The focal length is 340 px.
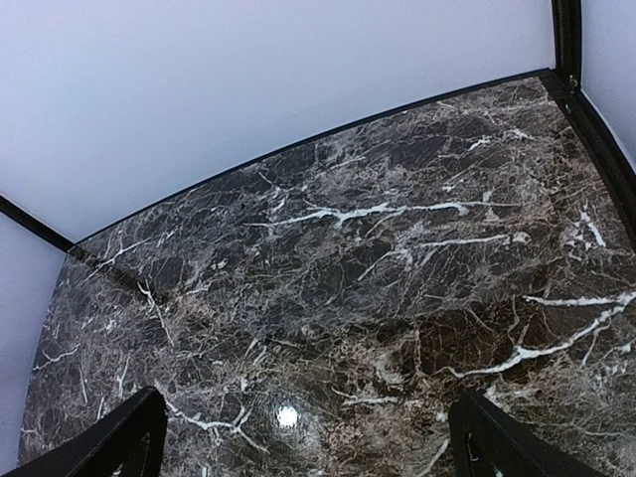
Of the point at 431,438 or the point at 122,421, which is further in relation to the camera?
the point at 431,438

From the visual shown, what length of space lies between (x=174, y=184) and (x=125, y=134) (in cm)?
13.8

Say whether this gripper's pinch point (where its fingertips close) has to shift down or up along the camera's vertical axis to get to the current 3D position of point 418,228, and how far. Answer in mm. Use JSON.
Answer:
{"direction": "up", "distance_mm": 63}

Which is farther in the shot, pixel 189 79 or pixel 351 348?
pixel 189 79

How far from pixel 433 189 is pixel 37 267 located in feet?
3.221

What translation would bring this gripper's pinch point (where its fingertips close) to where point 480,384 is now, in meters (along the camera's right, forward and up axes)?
(0.133, 0.131, -0.060)

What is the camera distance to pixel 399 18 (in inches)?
13.17

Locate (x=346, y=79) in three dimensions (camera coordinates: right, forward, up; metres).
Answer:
(0.050, 0.415, 0.210)

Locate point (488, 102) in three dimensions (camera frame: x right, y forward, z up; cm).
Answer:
(21.8, 35.2, 16.6)

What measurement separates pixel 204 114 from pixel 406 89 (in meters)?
0.295

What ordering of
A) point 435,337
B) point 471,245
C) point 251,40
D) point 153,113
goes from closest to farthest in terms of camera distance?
1. point 435,337
2. point 471,245
3. point 251,40
4. point 153,113

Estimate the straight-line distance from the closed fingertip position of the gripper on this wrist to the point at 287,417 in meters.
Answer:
0.224

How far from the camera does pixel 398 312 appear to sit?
0.289 m

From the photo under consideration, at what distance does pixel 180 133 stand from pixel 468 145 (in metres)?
0.422

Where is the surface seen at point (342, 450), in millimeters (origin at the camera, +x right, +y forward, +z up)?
(28, 248, -177)

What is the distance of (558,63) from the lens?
1.060ft

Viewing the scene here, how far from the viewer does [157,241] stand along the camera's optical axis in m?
0.546

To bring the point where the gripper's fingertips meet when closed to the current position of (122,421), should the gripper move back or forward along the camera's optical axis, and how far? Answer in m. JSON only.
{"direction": "back", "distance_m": 0.025}

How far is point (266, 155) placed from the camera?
0.510 meters

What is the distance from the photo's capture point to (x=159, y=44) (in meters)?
0.372

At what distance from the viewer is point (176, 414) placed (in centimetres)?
34.7

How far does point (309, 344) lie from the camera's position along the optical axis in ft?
1.037

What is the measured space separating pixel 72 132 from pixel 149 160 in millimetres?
165

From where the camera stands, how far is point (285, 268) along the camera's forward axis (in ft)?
1.236

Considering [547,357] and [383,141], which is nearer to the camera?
[547,357]

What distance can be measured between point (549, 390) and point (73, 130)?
74.1cm

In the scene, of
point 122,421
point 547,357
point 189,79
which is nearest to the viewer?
point 122,421
